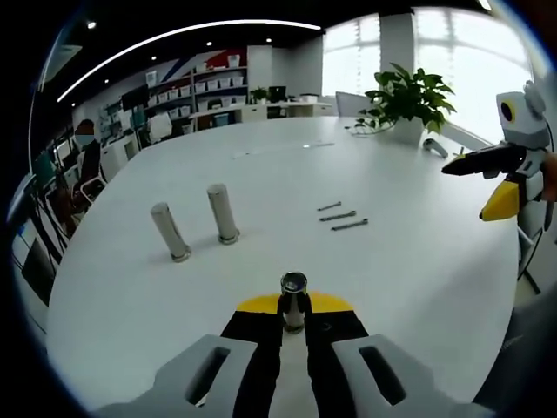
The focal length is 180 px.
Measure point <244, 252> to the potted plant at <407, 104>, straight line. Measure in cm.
Approximately 79.6 cm

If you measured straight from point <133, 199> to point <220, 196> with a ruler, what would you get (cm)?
Approximately 28.5 cm

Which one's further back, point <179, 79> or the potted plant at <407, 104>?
Point <179, 79>

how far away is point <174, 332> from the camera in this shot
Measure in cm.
Approximately 10.8 cm

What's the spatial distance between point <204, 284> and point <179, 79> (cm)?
Approximately 583.1 cm

